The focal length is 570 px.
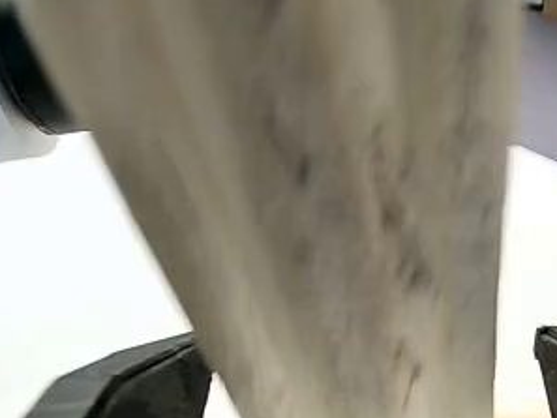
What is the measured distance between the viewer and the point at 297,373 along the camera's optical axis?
0.083m

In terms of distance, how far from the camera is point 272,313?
0.254ft

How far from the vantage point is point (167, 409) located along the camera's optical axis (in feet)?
0.272

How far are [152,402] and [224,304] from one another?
1.7 centimetres

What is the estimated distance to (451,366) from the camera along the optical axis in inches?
3.26

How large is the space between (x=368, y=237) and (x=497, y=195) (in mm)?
17

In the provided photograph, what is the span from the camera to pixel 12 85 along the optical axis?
0.715ft

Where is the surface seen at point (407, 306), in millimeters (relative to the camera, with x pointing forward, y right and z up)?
(77, 18, -13)

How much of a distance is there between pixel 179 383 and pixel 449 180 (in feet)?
0.166

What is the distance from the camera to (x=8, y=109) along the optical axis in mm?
220

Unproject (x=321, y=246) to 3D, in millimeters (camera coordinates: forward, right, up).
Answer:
(74, 6, -5)

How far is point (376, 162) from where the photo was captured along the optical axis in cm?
6.9

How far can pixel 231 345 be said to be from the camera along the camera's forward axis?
0.080 m

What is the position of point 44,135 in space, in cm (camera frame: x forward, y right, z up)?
(23.5, -8.6, 2.5)

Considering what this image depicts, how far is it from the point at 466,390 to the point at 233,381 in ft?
0.122

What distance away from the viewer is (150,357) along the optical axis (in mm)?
84
